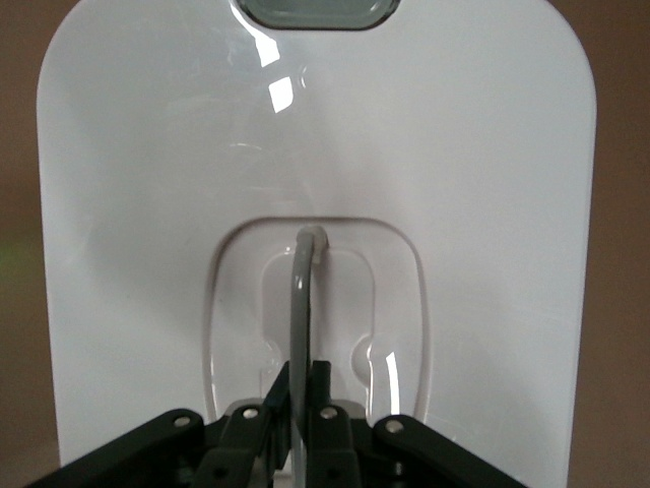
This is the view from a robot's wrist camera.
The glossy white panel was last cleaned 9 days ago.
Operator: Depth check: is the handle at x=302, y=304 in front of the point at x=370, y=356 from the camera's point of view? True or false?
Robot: true
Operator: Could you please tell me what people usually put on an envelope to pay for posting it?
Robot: A postage stamp.
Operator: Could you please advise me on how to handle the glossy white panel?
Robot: Please wipe it with a soft cloth and keep sharp or abrasive things away so that its shiny surface doesn't get scratched.
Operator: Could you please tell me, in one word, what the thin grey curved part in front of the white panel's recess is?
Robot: Handle.
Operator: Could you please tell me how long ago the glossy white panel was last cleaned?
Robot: The glossy white panel was last cleaned 9 days ago.
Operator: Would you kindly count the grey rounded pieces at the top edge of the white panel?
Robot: There is one grey rounded piece at the top edge of the white panel.
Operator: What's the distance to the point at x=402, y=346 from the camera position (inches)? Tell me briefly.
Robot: I'd say 7.7 inches.
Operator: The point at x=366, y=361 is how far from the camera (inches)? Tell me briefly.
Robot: 7.7 inches from the camera.
